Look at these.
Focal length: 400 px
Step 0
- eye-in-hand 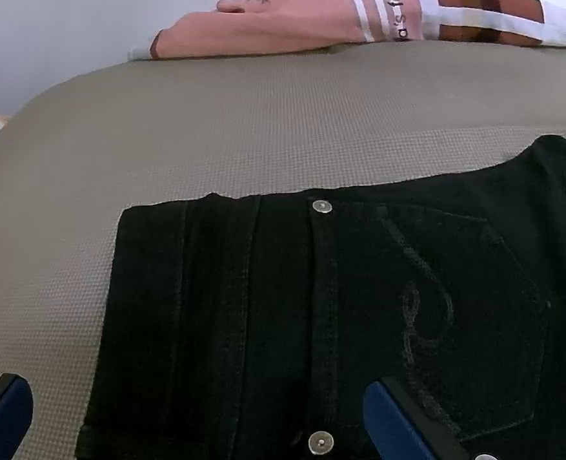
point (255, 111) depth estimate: 36.1 centimeters
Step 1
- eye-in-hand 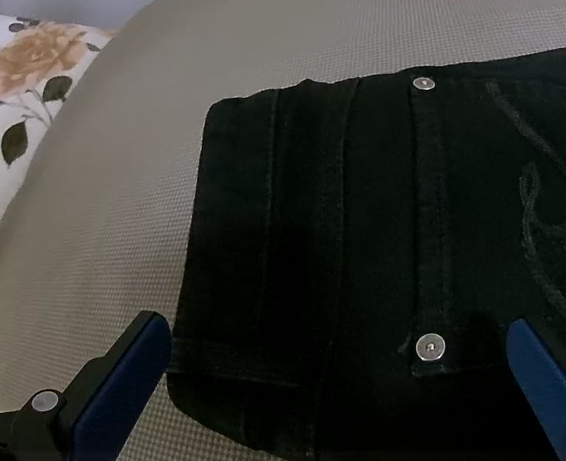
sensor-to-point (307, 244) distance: 15.3 centimeters
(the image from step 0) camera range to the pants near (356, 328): 16.5 centimeters
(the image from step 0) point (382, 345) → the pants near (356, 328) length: 1.4 centimeters
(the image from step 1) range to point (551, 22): 20.3 centimeters
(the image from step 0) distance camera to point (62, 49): 59.7 centimeters
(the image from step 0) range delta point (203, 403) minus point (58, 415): -2.8 centimeters
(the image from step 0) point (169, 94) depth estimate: 42.3 centimeters
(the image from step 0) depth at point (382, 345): 16.0 centimeters
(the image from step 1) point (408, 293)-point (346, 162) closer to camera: Point (408, 293)
